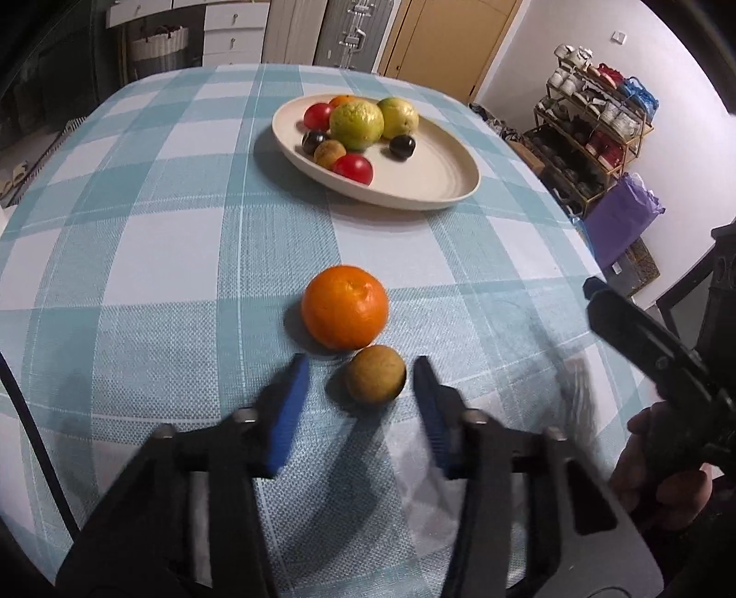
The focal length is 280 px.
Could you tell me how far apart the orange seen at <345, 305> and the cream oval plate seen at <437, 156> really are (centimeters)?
Around 23.5 centimeters.
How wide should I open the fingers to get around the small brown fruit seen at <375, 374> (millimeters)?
Close to 29 millimeters.
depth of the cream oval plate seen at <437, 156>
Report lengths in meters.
0.277 meters.
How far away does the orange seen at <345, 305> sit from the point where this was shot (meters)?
0.121 meters, roughly.
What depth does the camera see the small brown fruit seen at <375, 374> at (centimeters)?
Roughly 11.4 centimeters.
